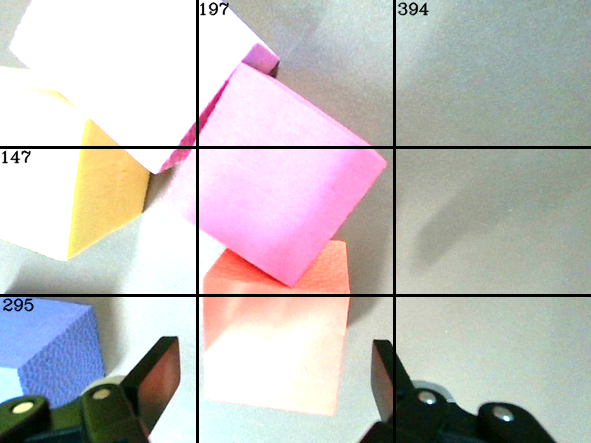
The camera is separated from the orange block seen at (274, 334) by one hundred forty-nine millimetres.
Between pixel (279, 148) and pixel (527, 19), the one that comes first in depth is pixel (279, 148).
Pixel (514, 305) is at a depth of one hundred ninety-eight millimetres.
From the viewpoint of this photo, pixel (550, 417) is two hundred twenty millimetres away.
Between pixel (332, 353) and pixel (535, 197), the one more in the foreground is pixel (332, 353).
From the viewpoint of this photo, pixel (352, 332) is two hundred fifteen millimetres away.
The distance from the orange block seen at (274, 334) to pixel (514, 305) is one hundred forty millimetres.
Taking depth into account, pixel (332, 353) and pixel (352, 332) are sixty-nine millimetres apart.
